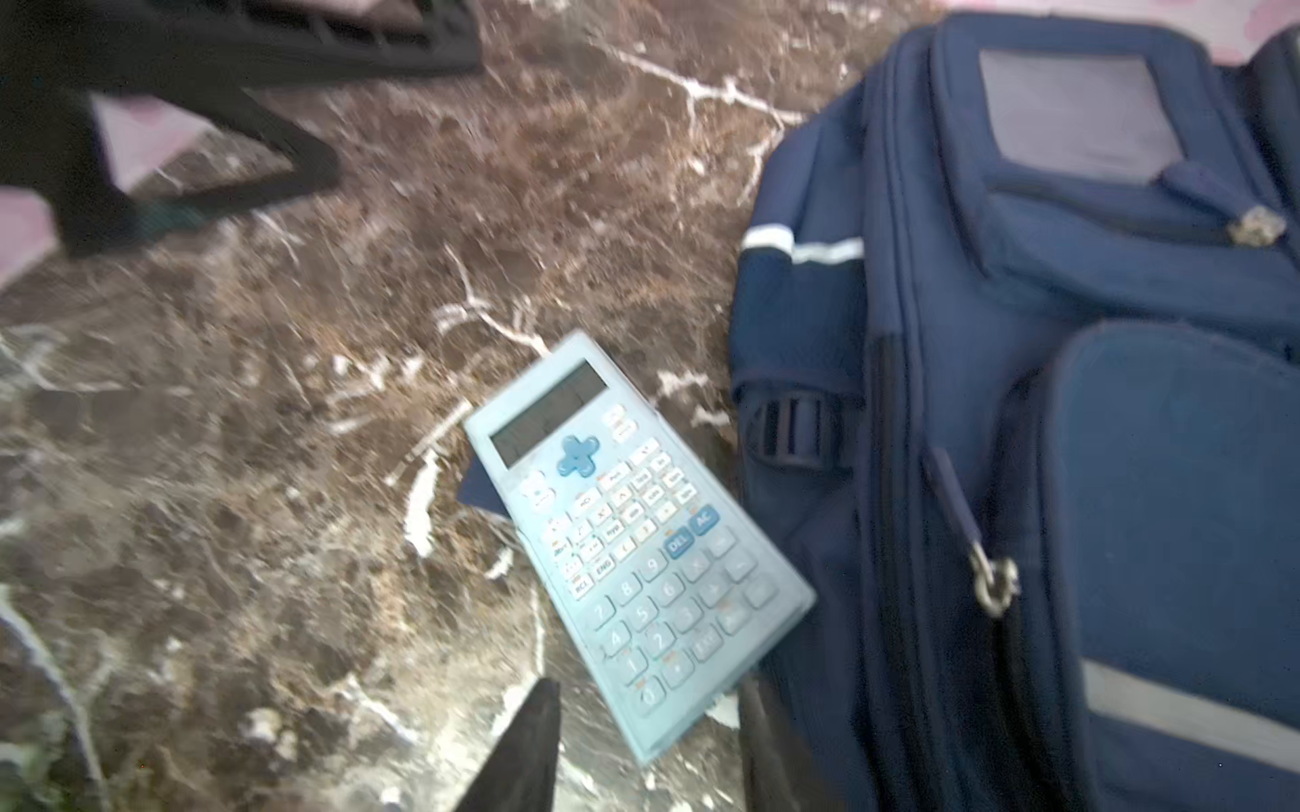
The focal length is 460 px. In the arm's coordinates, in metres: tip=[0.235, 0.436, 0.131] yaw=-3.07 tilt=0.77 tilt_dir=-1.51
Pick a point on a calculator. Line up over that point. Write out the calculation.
Calculator: pixel (633, 534)
Spot straight below the gripper: (638, 620)
Error right in the image ~ -0.002 m
Error up in the image ~ 0.028 m
Image right, in the arm's axes = (cos(yaw), sin(yaw)) = (cos(-3.07), sin(-3.07)) = (-0.997, -0.072)
Image up, in the arm's axes = (-sin(yaw), cos(yaw)) = (0.072, -0.997)
Move = error right * image right + error up * image up = -0.002 * (-0.997, -0.072) + 0.028 * (0.072, -0.997) = (0.004, -0.028) m
Target = tip + move = (0.235, 0.436) + (0.004, -0.028) = (0.239, 0.408) m
Length of the move = sqrt(0.004**2 + (-0.028)**2) = 0.028 m
Lined up already (within 0.02 m)? 0.028 >= 0.02, so no
